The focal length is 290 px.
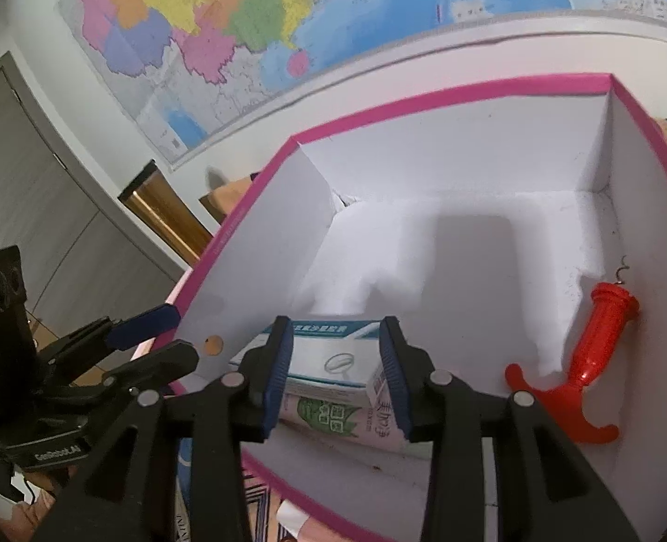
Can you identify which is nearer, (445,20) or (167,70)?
(445,20)

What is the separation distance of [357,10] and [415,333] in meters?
0.276

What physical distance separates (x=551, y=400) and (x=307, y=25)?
354 mm

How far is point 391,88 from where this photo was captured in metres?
0.235

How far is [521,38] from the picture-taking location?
13.1 centimetres

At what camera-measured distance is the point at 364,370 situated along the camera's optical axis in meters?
0.162

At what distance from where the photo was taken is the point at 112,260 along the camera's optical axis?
106.2 cm

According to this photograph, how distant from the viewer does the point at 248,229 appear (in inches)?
9.46

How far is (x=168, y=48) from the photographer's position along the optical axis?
279 millimetres

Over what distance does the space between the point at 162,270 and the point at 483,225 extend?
1.451 m

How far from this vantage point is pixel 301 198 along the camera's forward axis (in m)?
0.285

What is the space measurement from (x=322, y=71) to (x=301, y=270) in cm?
21.2

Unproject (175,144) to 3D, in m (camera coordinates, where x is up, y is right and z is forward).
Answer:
(0.265, -0.339, 0.502)

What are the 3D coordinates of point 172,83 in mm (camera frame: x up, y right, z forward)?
(305, -270, 346)

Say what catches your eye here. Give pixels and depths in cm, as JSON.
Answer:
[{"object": "green-and-white carton", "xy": [331, 351], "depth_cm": 18.6}, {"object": "pink box", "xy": [440, 95], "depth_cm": 16.8}]

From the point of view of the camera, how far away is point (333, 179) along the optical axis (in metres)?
0.301

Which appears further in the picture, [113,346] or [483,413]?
[113,346]

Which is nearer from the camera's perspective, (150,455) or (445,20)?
(150,455)
